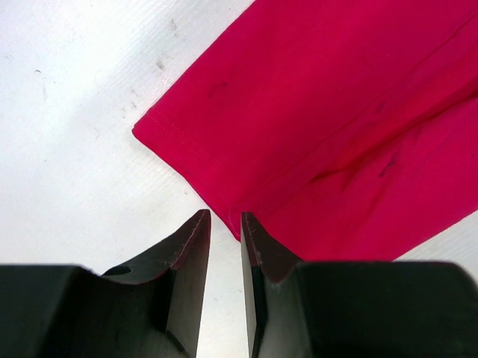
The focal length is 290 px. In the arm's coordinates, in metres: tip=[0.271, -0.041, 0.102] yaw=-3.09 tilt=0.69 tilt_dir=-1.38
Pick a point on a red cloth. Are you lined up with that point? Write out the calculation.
Red cloth: pixel (324, 119)
Going straight down, the gripper lands at: (241, 183)
Gap right in the image ≈ 0.060 m
Gap up in the image ≈ 0.050 m
Image right, in the arm's axes = (cos(yaw), sin(yaw)) = (cos(-3.09), sin(-3.09)) = (-0.999, -0.052)
Image up, in the arm's axes = (-sin(yaw), cos(yaw)) = (0.052, -0.999)
Move = gap right × image right + gap up × image up = 0.060 × (-0.999, -0.052) + 0.050 × (0.052, -0.999) = (-0.057, -0.053) m
Goal = tip + move = (0.271, -0.041) + (-0.057, -0.053) = (0.214, -0.094) m
Length of the move = √((-0.057)² + (-0.053)²) = 0.078 m
Lined up (within 0.02 m)? 0.078 ≥ 0.02, so no
